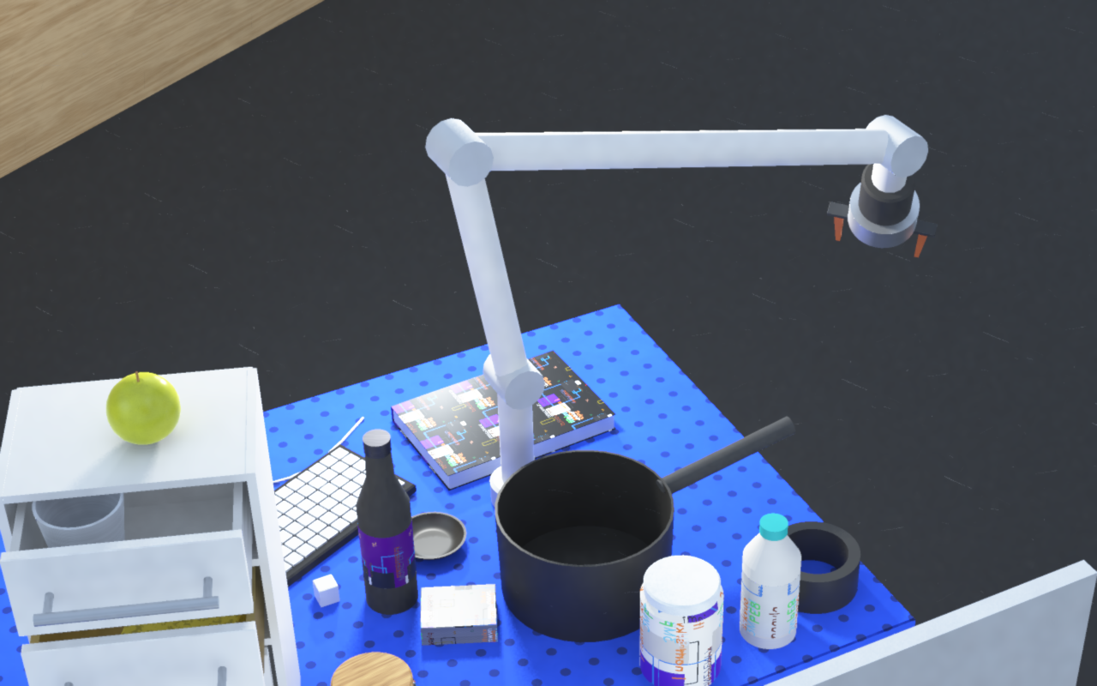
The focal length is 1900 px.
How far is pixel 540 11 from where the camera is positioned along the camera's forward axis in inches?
198.82

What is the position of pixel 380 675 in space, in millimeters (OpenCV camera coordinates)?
(-165, 327, 1867)

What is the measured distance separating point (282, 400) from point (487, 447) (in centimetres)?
140.8

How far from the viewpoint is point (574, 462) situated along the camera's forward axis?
2.200 metres

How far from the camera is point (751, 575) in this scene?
2037mm

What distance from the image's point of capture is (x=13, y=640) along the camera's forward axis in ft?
6.976

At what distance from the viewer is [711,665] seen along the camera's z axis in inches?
79.57

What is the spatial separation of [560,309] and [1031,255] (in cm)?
101.5

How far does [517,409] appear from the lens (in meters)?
2.196

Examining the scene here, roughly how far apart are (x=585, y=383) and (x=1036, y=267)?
1840 mm

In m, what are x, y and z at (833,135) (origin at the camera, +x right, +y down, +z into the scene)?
(0.319, -0.232, 2.124)

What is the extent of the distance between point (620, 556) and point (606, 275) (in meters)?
1.845

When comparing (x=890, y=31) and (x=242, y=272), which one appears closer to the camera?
(x=242, y=272)

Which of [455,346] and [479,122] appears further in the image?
[479,122]

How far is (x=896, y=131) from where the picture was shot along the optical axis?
2.144m

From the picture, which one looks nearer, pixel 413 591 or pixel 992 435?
pixel 413 591

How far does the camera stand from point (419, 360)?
3.779 m
